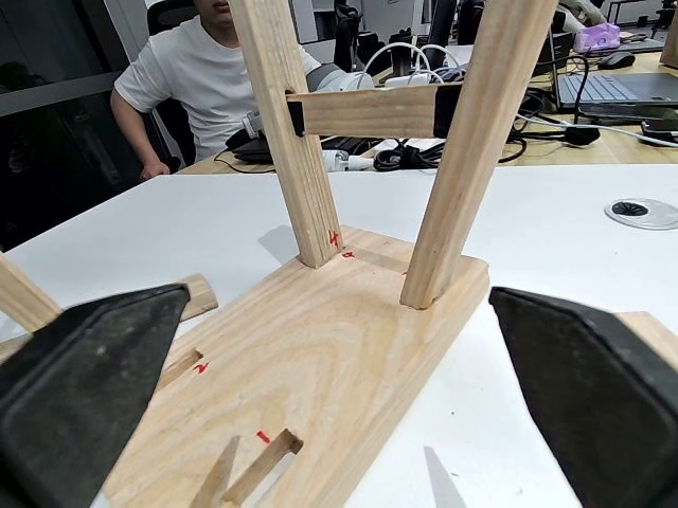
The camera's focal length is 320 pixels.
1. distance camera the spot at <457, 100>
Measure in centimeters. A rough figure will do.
15 centimeters.
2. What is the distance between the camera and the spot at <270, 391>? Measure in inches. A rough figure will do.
The depth is 7 inches.
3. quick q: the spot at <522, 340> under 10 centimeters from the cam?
yes
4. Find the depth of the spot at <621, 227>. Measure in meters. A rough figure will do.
Roughly 0.28 meters from the viewpoint.
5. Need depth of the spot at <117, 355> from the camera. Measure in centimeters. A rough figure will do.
Maybe 7 centimeters.
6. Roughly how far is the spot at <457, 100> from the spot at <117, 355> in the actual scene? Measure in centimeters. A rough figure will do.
Around 16 centimeters.
